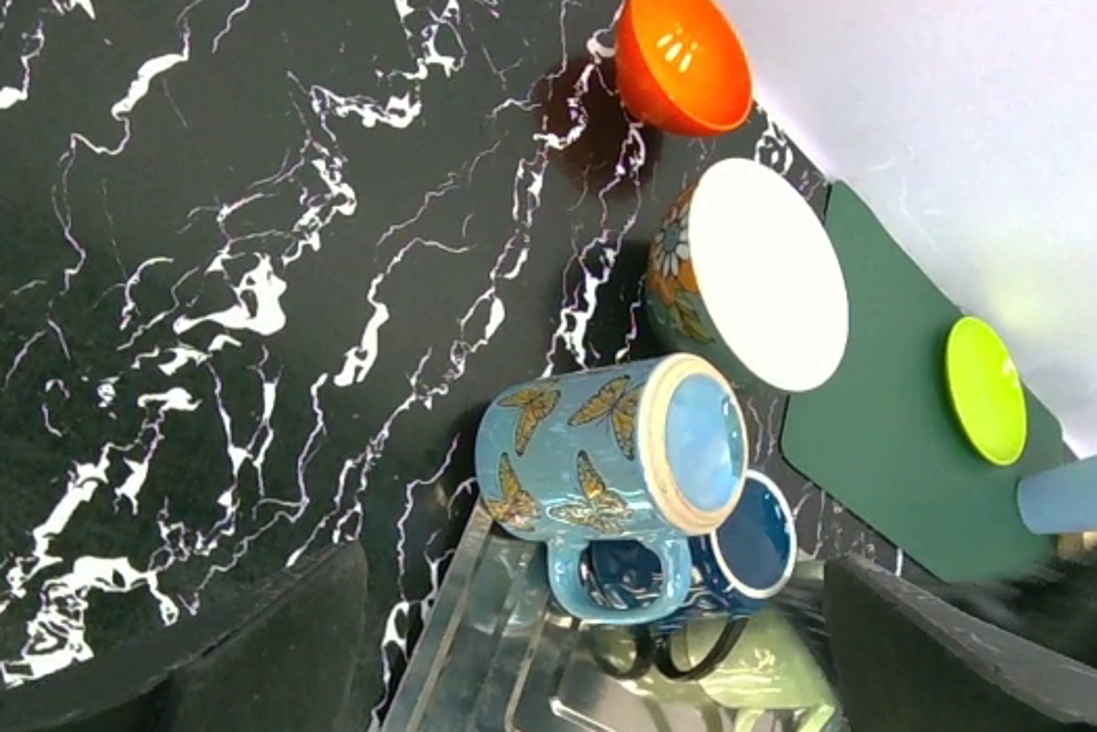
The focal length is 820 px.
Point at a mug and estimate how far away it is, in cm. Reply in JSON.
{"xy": [628, 451], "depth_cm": 34.9}
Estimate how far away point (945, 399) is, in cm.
77.5
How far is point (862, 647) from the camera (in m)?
0.129
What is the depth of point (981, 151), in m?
0.675
